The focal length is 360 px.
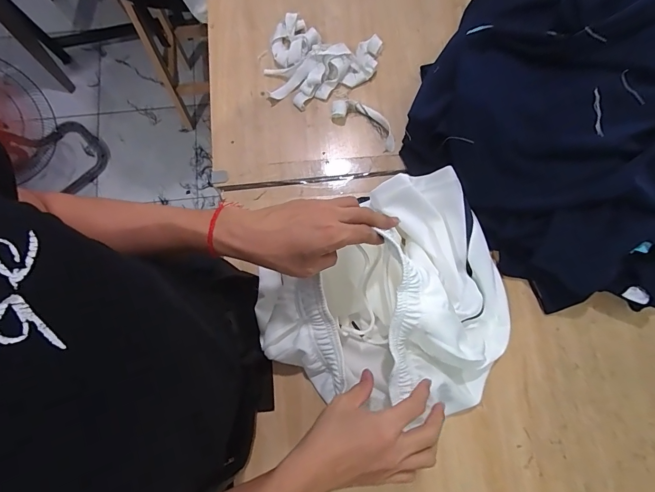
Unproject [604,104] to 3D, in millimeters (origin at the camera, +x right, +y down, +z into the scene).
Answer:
(360, -184, 465)

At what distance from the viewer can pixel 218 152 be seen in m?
0.60

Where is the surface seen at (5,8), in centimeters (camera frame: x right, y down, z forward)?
(-114.7, -84.6, 127.6)

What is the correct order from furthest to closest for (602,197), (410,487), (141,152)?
(141,152)
(410,487)
(602,197)

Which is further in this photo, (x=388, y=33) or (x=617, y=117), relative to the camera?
(x=388, y=33)

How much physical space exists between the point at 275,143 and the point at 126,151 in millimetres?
1244

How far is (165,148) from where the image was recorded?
1.52 metres

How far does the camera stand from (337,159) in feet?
1.96

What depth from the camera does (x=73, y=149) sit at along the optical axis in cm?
158.1

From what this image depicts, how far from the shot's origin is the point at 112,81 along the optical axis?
1627mm

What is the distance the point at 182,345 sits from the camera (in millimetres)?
335

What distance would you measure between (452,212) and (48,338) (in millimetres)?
499

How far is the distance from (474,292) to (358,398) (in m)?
0.24

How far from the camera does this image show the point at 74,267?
259 mm

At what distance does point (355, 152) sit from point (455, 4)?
337 mm

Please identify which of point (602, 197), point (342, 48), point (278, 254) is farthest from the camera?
point (342, 48)

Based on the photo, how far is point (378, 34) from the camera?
64.7cm

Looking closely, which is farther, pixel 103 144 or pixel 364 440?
pixel 103 144

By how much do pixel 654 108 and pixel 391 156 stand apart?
33.9cm

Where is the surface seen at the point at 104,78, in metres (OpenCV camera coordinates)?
(-1.009, -0.759, 1.619)

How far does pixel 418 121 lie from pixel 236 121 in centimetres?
30.2

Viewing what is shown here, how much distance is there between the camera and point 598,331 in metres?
0.54

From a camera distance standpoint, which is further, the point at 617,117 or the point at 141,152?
the point at 141,152
